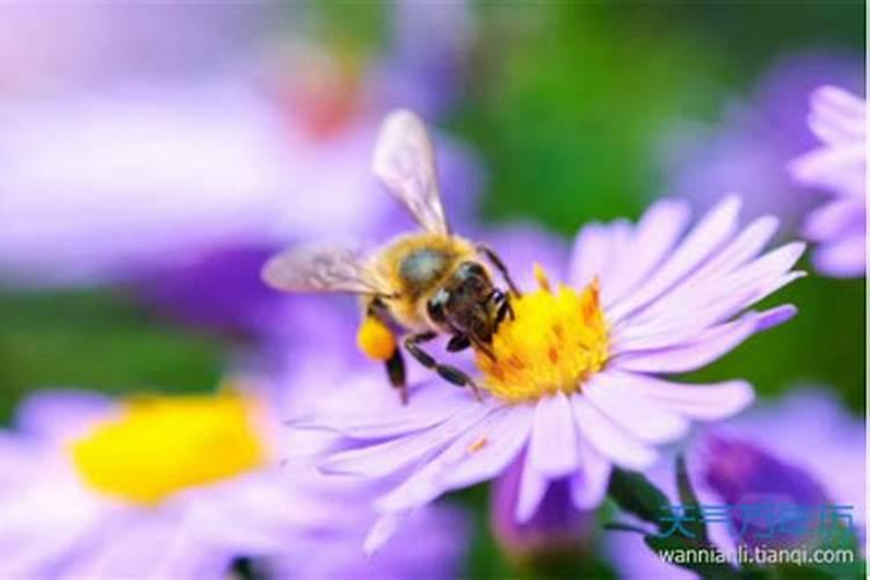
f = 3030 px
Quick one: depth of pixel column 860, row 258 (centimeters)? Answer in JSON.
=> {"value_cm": 14.0}
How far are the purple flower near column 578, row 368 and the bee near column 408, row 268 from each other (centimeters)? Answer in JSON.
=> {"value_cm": 1.4}
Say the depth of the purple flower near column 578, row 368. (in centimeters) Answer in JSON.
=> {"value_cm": 14.7}
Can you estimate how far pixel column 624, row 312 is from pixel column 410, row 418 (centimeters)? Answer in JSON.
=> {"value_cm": 1.2}
